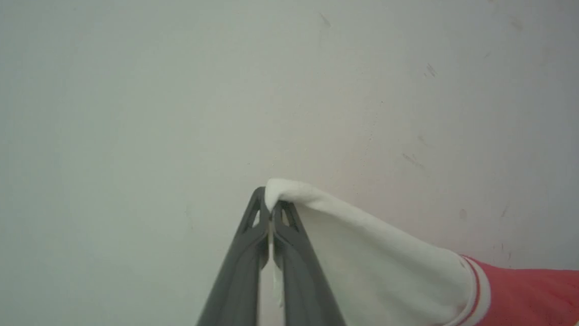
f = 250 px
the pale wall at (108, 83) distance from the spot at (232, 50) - 0.126 m
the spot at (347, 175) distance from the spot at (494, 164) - 0.187 m
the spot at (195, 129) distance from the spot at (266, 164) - 0.082 m
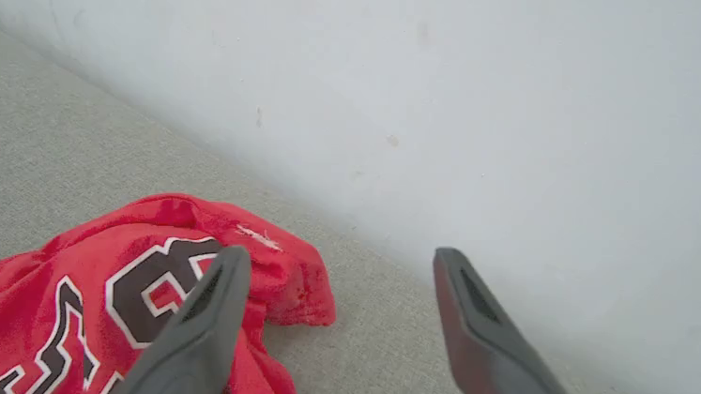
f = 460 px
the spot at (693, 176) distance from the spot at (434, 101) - 0.183 m
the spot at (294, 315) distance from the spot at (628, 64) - 0.256 m
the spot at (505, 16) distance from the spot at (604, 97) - 0.084 m
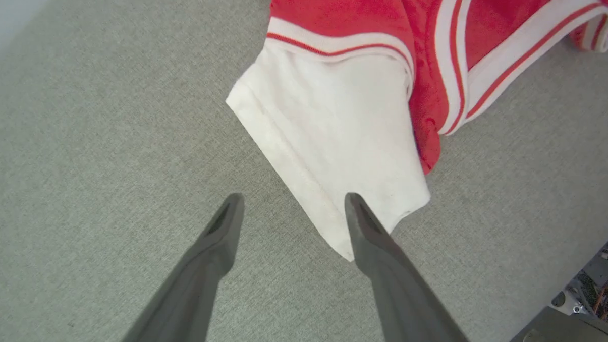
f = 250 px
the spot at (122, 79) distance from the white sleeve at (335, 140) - 0.167 m
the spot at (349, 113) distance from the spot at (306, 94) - 0.032 m
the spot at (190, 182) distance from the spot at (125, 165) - 0.052 m
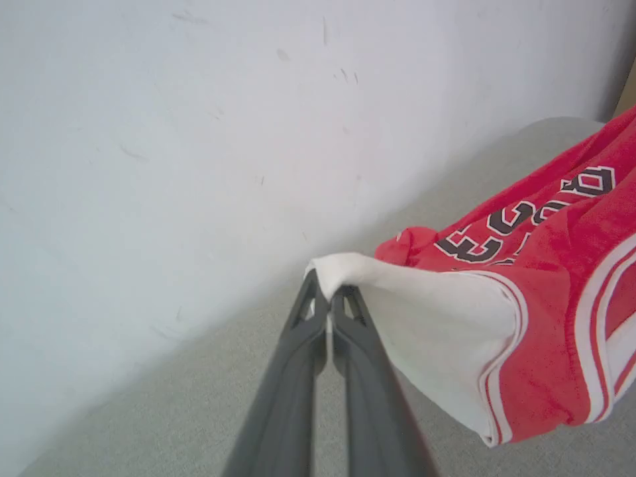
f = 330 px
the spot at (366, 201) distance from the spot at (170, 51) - 0.358 m
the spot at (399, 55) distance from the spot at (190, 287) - 0.452 m
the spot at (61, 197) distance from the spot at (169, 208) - 0.106 m
